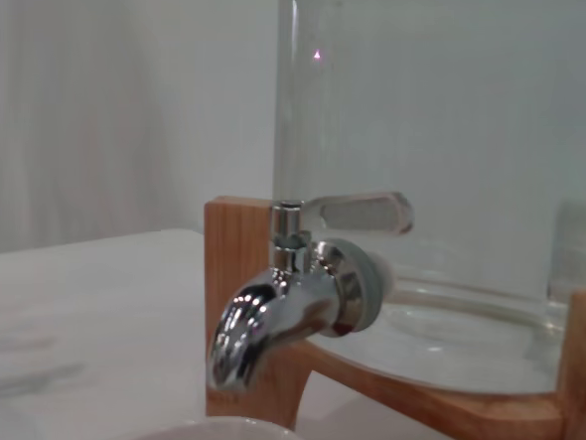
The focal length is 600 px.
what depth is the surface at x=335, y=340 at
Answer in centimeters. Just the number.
22.2
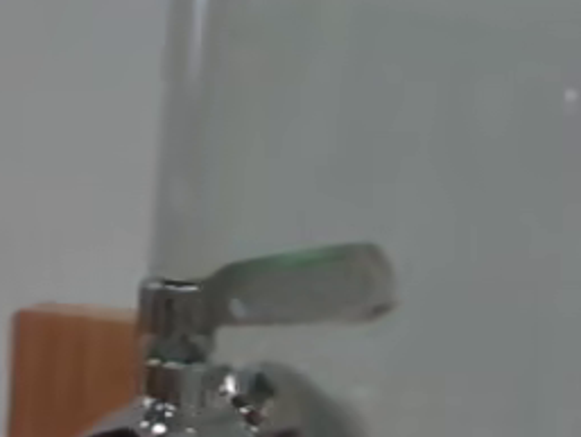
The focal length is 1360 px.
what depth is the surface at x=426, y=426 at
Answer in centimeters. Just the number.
24.3
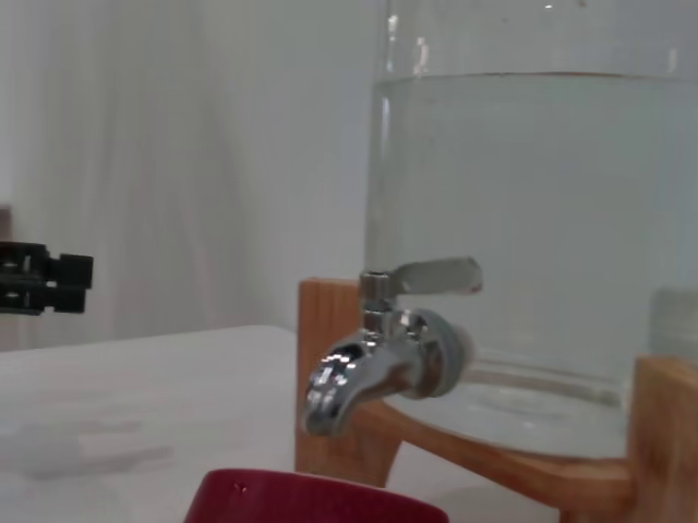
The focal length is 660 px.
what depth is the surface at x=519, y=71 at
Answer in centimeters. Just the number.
22.4
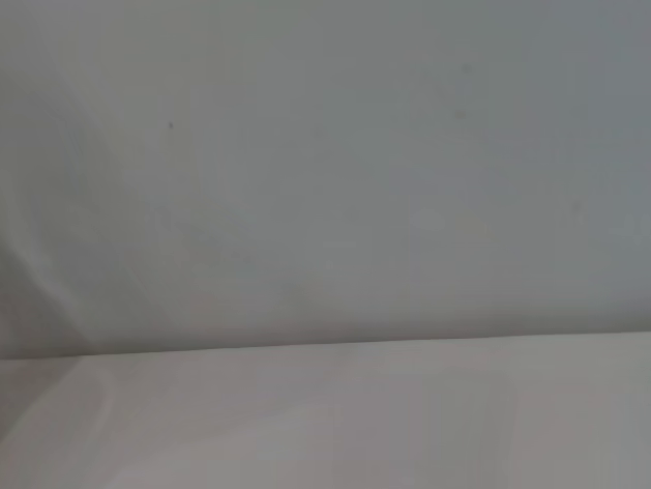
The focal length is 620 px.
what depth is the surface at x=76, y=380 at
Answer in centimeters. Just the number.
49.3
